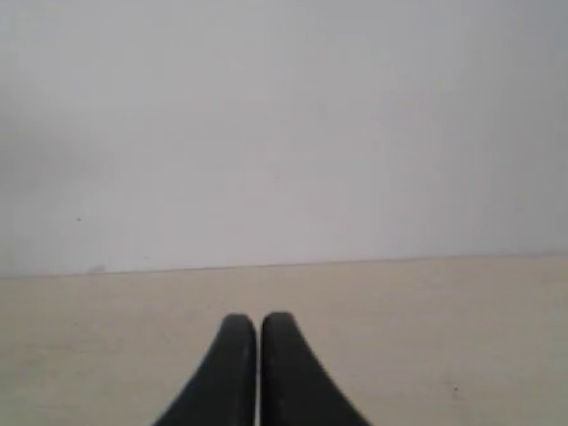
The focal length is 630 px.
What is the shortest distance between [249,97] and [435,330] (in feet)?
0.921

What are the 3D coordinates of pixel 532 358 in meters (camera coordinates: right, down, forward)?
(0.200, 0.117, 0.527)

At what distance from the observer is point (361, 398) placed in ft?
1.611

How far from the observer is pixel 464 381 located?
19.84 inches

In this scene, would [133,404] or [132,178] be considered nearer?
[133,404]

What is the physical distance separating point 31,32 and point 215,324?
33.3 centimetres

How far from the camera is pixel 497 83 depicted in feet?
2.014

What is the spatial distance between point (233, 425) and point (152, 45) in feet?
1.877

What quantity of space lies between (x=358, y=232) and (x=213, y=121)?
195 millimetres

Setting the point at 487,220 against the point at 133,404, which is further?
the point at 487,220

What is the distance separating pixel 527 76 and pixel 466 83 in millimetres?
56

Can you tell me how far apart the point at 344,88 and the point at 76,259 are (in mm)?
351

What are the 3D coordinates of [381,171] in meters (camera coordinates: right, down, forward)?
(0.101, -0.043, 0.655)

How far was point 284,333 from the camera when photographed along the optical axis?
10.6 cm

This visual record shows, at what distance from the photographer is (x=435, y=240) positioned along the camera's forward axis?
68.6cm

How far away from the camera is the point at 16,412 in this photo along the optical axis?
0.500m

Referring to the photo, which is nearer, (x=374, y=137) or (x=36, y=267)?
(x=374, y=137)

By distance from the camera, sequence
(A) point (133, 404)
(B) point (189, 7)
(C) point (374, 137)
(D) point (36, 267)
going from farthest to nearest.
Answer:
1. (D) point (36, 267)
2. (C) point (374, 137)
3. (B) point (189, 7)
4. (A) point (133, 404)

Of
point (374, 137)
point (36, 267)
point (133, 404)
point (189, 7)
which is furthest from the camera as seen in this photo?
point (36, 267)

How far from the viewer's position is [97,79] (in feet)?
2.037

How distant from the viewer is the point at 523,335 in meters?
0.557

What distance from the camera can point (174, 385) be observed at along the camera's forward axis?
518 mm

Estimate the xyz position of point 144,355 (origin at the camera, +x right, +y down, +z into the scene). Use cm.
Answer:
(-12.2, 12.5, 56.1)
